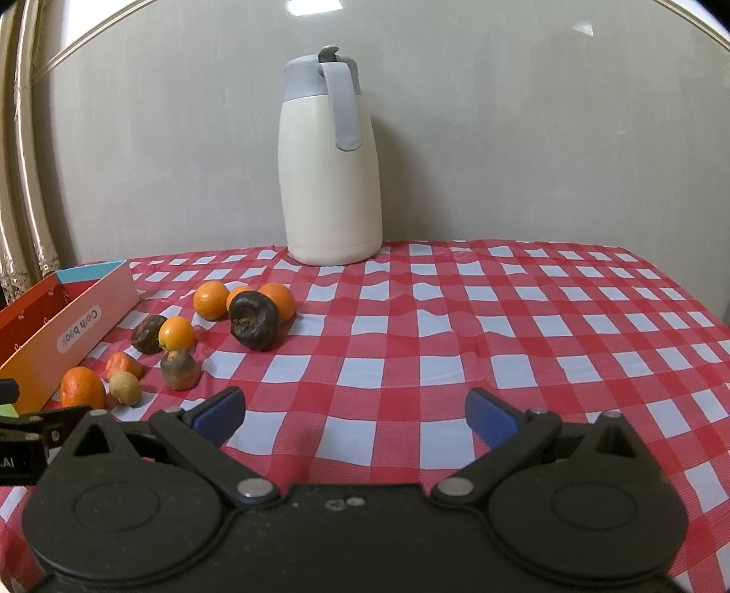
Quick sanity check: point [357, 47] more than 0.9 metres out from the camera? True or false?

false

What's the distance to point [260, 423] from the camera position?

approximately 0.195 metres

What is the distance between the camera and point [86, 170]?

approximately 0.520 metres

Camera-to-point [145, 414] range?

approximately 0.201 metres

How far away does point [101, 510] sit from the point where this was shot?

approximately 0.040 metres

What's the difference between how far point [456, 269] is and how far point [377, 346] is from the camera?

approximately 0.121 metres

